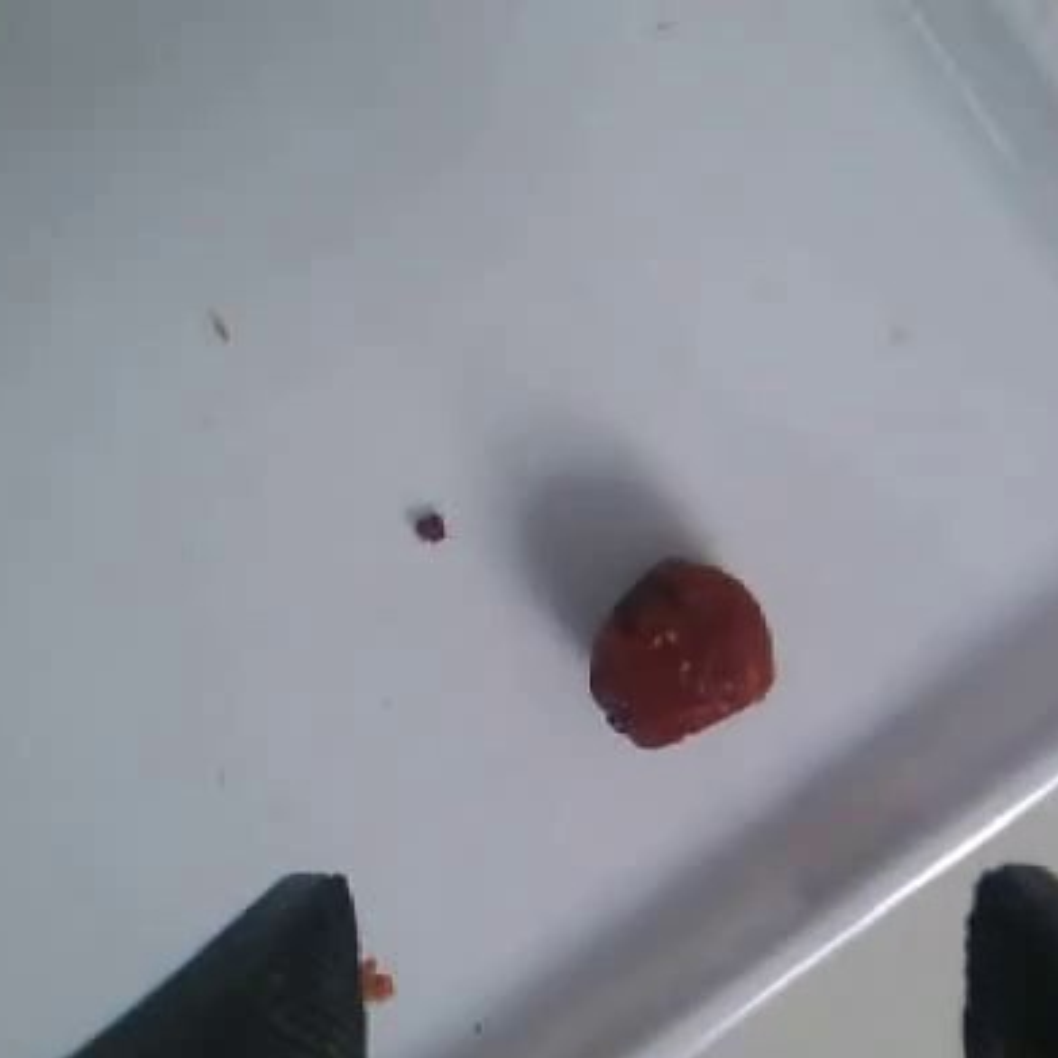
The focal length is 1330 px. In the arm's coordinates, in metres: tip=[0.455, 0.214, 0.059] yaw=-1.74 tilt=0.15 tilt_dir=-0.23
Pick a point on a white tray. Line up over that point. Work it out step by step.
White tray: pixel (829, 296)
Going straight down, the gripper lands at: (654, 753)
Offset right in the picture ≈ 0.024 m
Offset up in the picture ≈ 0.061 m
Picture right, in the arm's axes = (cos(yaw), sin(yaw)) = (cos(-1.74), sin(-1.74)) = (-0.168, -0.986)
Picture up, in the arm's axes = (-sin(yaw), cos(yaw)) = (0.986, -0.168)
Move = offset right * picture right + offset up * picture up = 0.024 * (-0.168, -0.986) + 0.061 * (0.986, -0.168) = (0.056, -0.034) m
New position = tip + move = (0.455, 0.214) + (0.056, -0.034) = (0.511, 0.180) m
Length of the move = sqrt(0.056^2 + (-0.034)^2) = 0.066 m
Lined up to begin with (within 0.02 m)? 0.066 >= 0.02, so no
